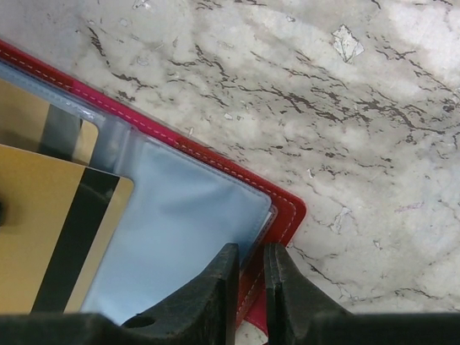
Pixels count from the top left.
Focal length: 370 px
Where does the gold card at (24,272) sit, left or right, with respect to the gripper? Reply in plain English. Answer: Left, no doubt.
